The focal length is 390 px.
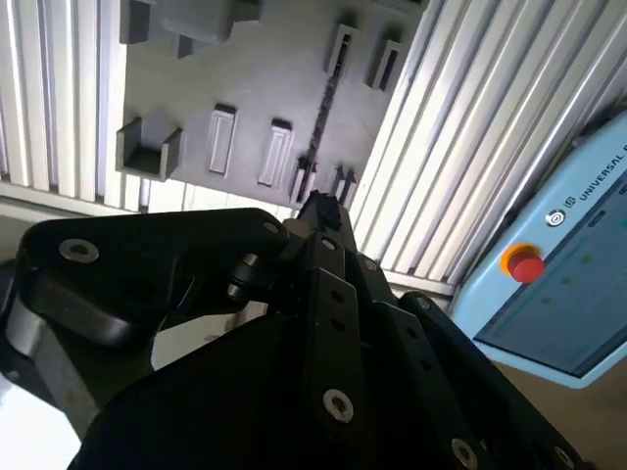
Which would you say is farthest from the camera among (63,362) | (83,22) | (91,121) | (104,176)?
(104,176)

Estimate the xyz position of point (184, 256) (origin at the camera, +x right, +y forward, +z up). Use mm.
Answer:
(-29, 88, -5)

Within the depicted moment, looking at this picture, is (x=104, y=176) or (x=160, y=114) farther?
(x=104, y=176)

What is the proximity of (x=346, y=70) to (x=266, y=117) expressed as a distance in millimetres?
73

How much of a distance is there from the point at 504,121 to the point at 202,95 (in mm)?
255

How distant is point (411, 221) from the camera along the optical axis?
381 millimetres

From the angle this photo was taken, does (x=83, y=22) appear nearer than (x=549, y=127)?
Yes

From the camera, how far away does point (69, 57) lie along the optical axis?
0.296 metres

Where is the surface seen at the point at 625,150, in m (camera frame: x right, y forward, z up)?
(0.259, 0.317, 0.070)

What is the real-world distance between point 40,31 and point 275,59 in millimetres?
176

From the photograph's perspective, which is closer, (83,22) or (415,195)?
(83,22)

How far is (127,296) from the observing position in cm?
6.9

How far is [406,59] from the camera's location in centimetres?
28.7

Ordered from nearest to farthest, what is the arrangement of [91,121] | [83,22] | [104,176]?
1. [83,22]
2. [91,121]
3. [104,176]

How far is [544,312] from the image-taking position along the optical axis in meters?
0.408

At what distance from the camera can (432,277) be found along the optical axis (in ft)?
1.362

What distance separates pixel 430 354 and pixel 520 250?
323 mm

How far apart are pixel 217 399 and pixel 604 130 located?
1.229 ft

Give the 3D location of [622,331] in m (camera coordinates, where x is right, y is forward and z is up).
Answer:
(0.344, 0.426, -0.108)

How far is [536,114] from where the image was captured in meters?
0.332

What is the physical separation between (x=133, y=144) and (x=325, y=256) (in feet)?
0.857

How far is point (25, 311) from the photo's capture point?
69 millimetres

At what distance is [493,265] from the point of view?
0.371 meters
